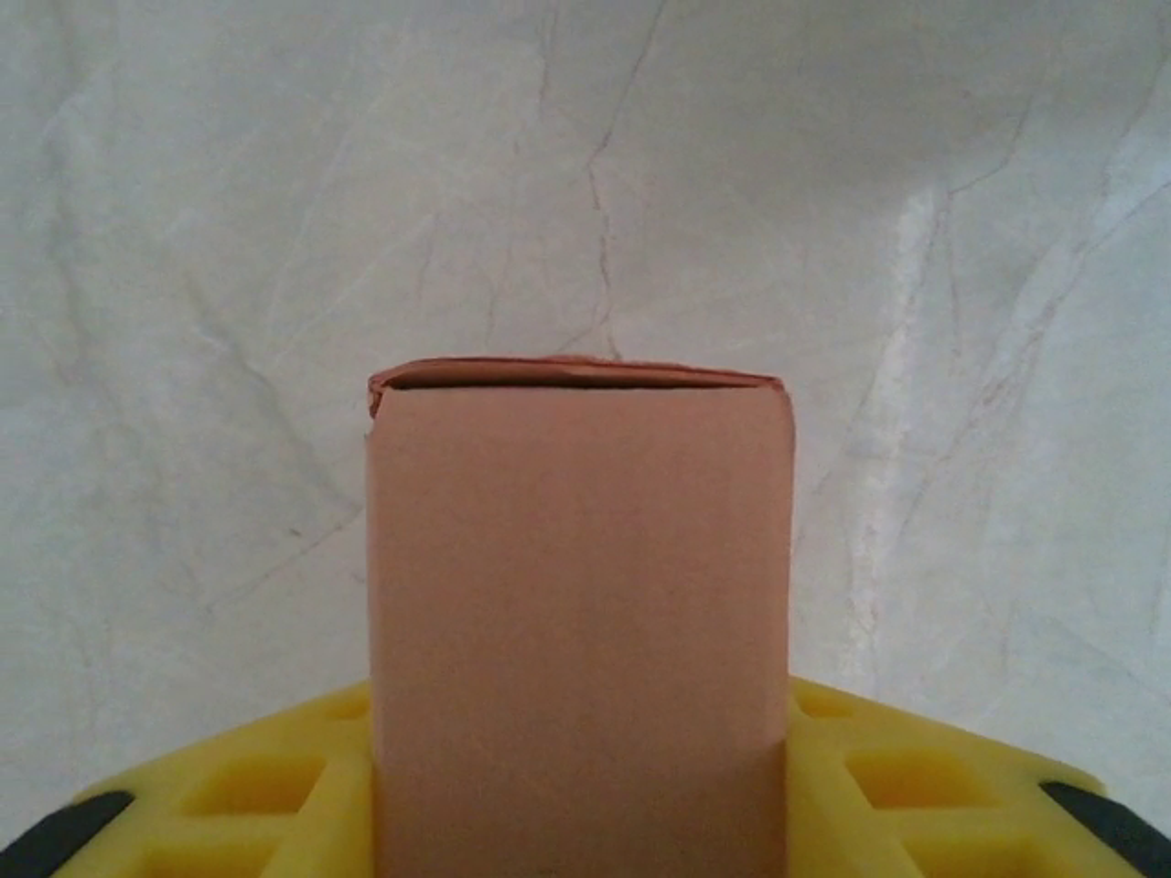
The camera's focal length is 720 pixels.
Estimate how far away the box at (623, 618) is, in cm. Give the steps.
True span ≈ 4.0 cm
Edge pixels: (370, 618), (785, 618)
Apparent span = 785 - 370 = 415 px
Distance from the camera = focal length * true span / apparent span = 720 * 4.0 / 415 = 6.9 cm
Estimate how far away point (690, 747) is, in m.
0.068
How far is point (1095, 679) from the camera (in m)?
0.179
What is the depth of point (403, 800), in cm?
6.8
